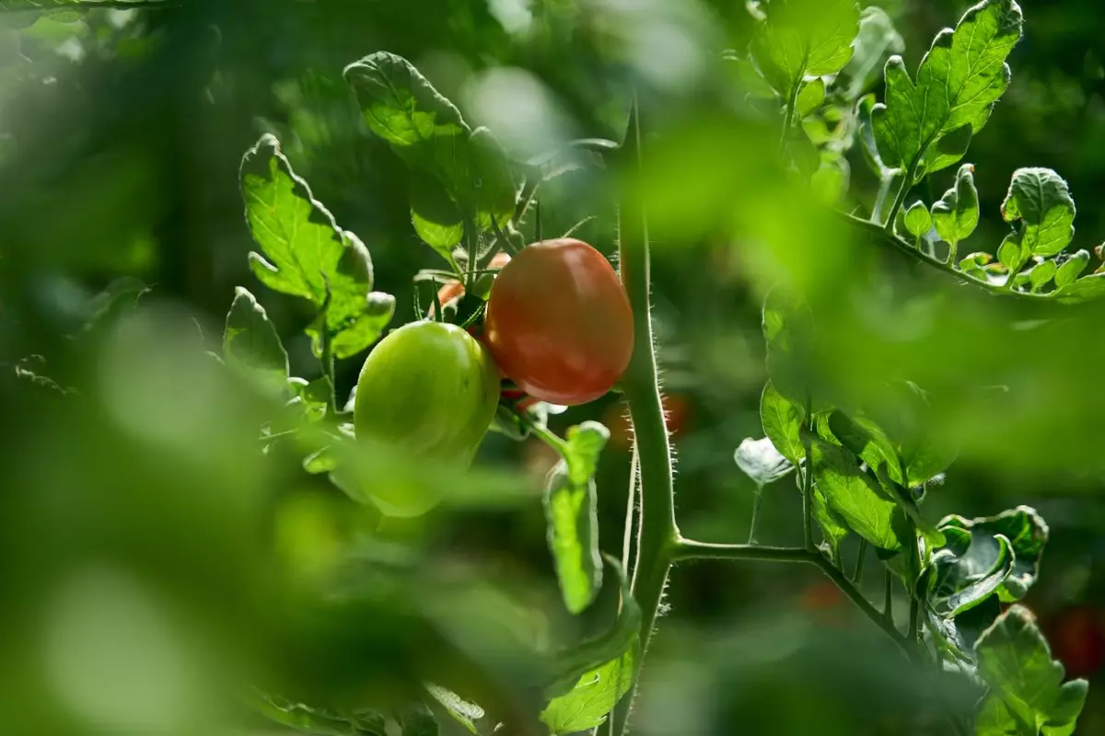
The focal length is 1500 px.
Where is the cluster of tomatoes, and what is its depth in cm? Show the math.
Pixel: (513, 344)
Edge pixels: (358, 435), (619, 282)
Size in pixels = sqrt((619 - 358)**2 + (435 - 282)**2) = 303 px
Real size ~ 9.3 cm
Distance from the camera = focal length * real size / size in pixels = 1500 * 9.3 / 303 = 46.0 cm
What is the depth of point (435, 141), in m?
0.438
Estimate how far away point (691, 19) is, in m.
0.285
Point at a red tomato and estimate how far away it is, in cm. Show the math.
Pixel: (559, 321)
Edge pixels: (541, 242), (579, 403)
Size in pixels = sqrt((579 - 541)**2 + (403 - 242)**2) = 165 px
Real size ~ 5.2 cm
Distance from the camera = focal length * real size / size in pixels = 1500 * 5.2 / 165 = 47.3 cm
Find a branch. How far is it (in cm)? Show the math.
Pixel: (799, 557)
Edge pixels: (681, 538), (913, 642)
Size in pixels = sqrt((913 - 681)**2 + (642 - 538)**2) = 254 px
Real size ~ 8.0 cm
Distance from the camera = focal length * real size / size in pixels = 1500 * 8.0 / 254 = 47.2 cm
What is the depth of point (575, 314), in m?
0.467
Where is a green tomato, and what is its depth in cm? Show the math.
Pixel: (424, 405)
Edge pixels: (396, 515), (444, 324)
Size in pixels = sqrt((444 - 396)**2 + (515 - 324)**2) = 197 px
Real size ~ 5.9 cm
Distance from the camera = focal length * real size / size in pixels = 1500 * 5.9 / 197 = 44.9 cm
